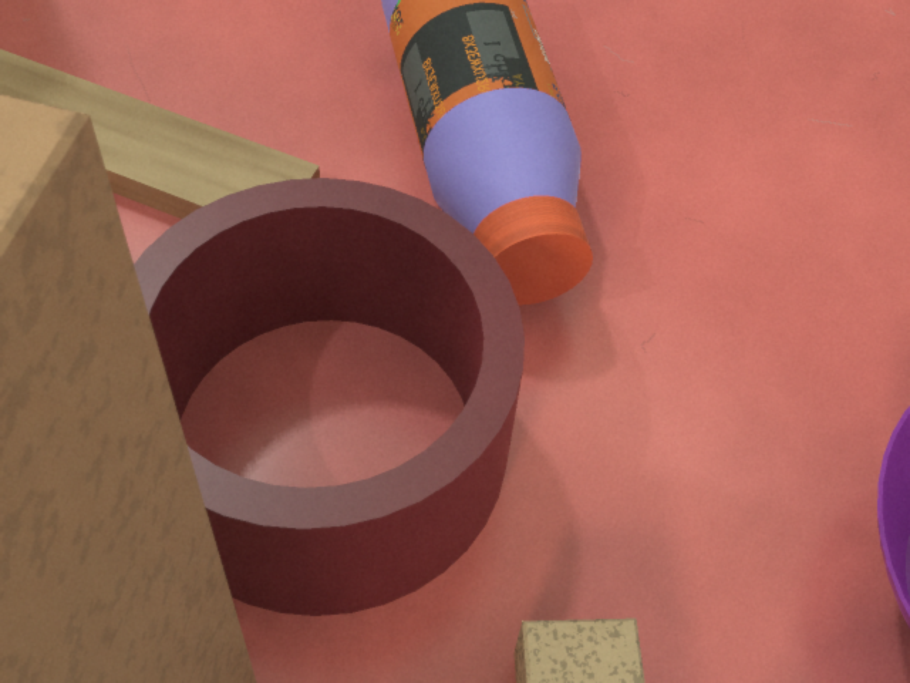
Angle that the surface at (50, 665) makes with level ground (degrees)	90
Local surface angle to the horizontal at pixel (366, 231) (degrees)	90
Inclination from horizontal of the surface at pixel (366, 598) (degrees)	90
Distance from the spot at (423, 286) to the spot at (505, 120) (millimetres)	51
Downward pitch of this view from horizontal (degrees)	56
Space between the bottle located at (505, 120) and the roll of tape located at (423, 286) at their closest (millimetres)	8
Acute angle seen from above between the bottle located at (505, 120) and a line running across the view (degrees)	78
